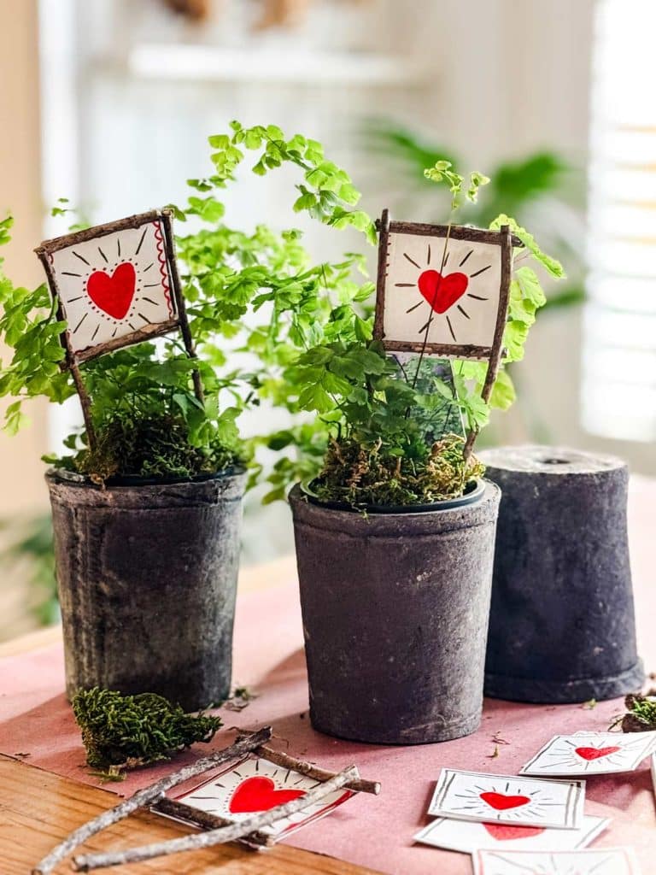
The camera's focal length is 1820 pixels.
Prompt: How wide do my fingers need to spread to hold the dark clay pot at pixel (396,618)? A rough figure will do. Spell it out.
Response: one hundred eighteen millimetres

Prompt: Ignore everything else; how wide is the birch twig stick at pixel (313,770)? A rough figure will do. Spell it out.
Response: six millimetres

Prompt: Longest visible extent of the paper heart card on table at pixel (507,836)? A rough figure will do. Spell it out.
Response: eighty-seven millimetres

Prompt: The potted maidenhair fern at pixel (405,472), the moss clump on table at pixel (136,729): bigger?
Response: the potted maidenhair fern

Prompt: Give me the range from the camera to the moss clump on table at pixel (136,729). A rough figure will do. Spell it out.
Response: nine hundred nine millimetres

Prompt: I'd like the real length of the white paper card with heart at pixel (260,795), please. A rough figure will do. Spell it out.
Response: eighty-three millimetres

